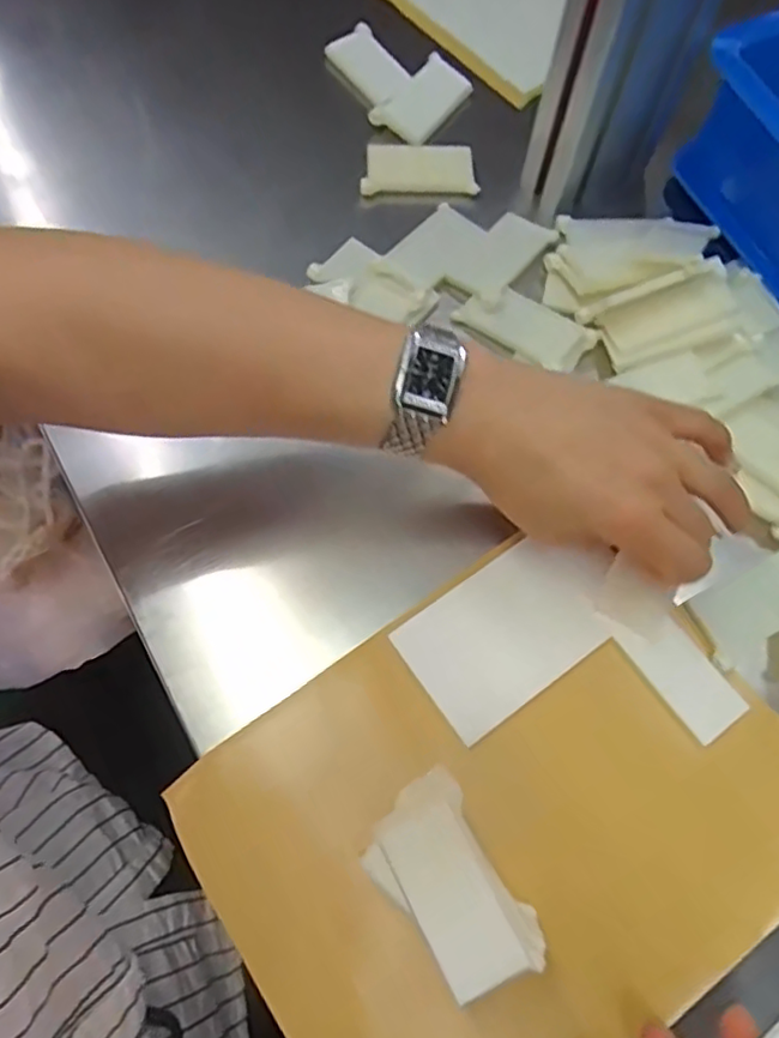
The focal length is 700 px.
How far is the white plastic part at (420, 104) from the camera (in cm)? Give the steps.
Endpoints: (455, 69), (392, 132)
Actual size ≈ 6.1 cm
Size in pixels = √((455 - 392)² + (132 - 69)²) = 89 px
Distance from the camera = focal length × actual size / size in pixels = 700 × 6.1 / 89 = 48.0 cm
